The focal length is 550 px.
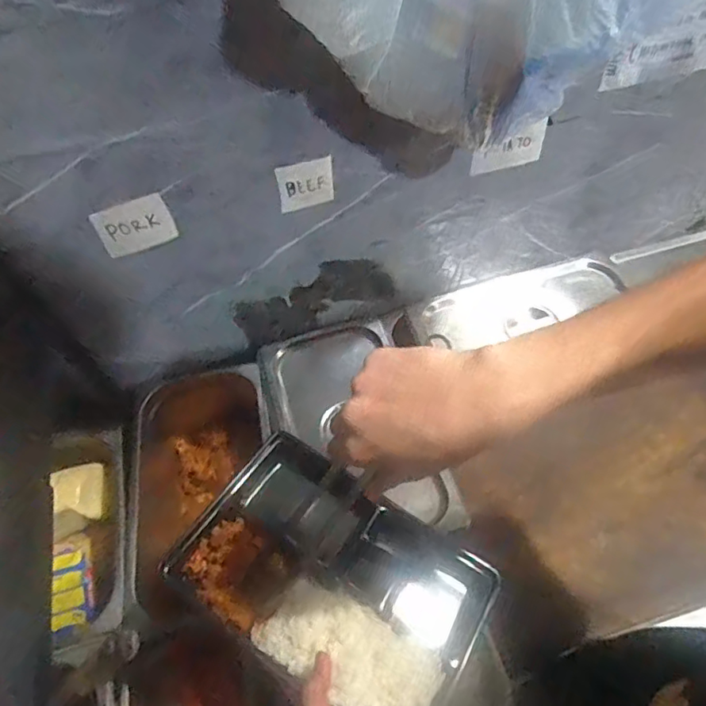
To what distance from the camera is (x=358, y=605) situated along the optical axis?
502mm

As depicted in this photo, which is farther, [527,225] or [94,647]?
[527,225]

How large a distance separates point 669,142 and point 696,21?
0.163 m

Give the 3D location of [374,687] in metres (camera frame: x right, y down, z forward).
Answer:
(0.018, 0.277, 0.460)

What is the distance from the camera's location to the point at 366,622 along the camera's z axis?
1.616 ft

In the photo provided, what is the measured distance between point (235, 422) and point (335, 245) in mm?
313

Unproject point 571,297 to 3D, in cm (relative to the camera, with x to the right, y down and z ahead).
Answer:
(31.1, -8.0, 79.0)

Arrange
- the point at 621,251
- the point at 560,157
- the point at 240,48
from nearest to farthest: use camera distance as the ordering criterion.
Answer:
the point at 240,48
the point at 560,157
the point at 621,251

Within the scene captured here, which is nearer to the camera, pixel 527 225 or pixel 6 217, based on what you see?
pixel 6 217

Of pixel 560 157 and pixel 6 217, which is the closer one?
pixel 6 217

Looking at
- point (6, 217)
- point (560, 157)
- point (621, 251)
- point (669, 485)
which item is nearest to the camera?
point (6, 217)

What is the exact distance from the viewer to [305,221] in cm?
63.3

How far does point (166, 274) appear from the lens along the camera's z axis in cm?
62.4

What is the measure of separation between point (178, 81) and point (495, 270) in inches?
19.15

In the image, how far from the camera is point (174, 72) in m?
0.477

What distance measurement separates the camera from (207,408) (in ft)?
2.590

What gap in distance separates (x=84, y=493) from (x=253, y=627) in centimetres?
33.3

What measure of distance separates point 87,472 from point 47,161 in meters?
0.392

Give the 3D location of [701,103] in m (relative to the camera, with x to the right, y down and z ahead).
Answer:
(0.428, -0.306, 0.680)

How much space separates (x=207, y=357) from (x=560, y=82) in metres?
0.510

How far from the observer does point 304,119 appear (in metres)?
0.537

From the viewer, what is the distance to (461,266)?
0.767 metres

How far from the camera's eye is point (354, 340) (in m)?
0.761
